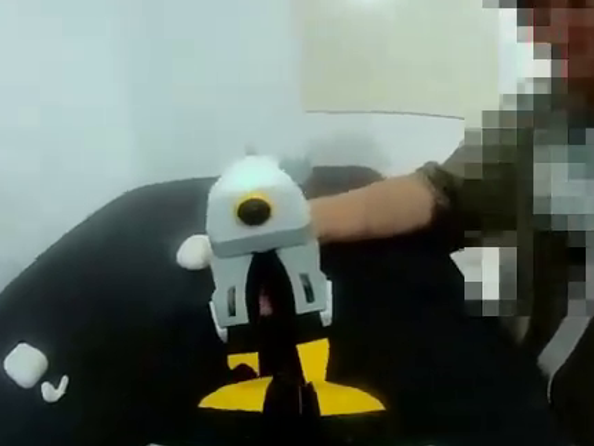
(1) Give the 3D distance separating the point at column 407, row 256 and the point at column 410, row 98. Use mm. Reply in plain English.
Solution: My estimate is 556 mm.
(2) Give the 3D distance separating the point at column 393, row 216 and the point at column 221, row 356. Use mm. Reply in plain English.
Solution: My estimate is 253 mm.
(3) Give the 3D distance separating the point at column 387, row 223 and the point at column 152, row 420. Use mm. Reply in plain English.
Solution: My estimate is 319 mm.
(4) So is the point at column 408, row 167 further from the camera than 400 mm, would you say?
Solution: Yes.
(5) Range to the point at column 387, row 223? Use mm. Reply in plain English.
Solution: About 345 mm from the camera.
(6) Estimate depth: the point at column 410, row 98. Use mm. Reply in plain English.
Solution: Looks like 693 mm.
